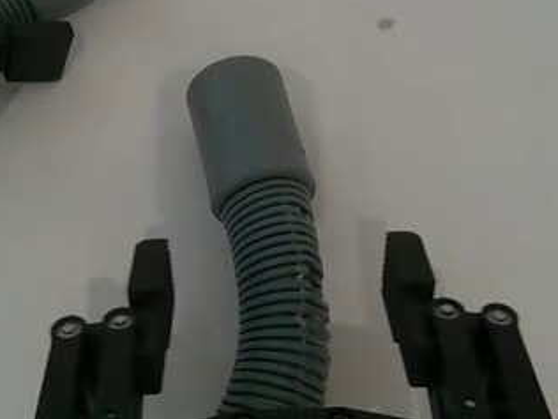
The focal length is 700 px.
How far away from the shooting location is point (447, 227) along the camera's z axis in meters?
0.173

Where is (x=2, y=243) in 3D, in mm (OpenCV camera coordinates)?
(-71, 9, 174)

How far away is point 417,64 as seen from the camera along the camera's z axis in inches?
7.42

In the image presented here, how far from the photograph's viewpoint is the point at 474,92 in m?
0.186

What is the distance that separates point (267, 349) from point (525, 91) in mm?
96

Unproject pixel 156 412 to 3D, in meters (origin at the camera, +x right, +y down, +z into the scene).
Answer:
(-0.028, 0.047, 0.160)

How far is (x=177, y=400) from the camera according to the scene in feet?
0.526

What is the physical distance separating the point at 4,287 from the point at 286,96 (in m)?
0.087

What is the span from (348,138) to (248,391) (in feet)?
0.226

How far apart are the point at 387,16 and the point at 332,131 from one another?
39 millimetres

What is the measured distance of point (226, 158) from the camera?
0.566ft

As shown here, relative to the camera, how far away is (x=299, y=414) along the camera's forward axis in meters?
0.117

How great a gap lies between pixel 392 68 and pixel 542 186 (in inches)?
1.94

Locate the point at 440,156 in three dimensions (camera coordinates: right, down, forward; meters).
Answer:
(0.041, -0.014, 0.179)

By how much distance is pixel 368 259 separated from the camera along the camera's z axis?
170 mm

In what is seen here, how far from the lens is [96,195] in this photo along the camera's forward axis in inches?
7.00

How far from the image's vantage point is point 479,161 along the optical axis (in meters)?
0.179

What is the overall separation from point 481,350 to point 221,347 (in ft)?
0.190
